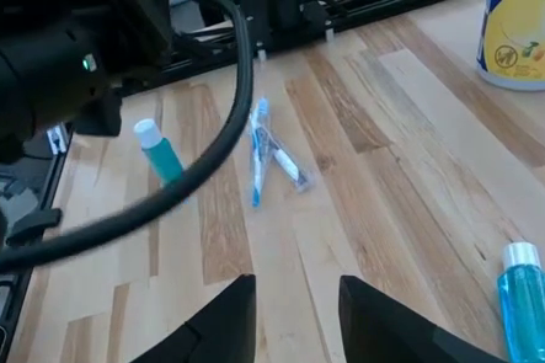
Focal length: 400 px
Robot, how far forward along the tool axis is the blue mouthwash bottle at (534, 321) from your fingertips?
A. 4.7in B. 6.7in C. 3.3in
A.

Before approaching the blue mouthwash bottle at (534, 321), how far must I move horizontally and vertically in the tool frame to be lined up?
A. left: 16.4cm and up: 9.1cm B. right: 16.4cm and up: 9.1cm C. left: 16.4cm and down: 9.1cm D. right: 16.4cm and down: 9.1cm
D.

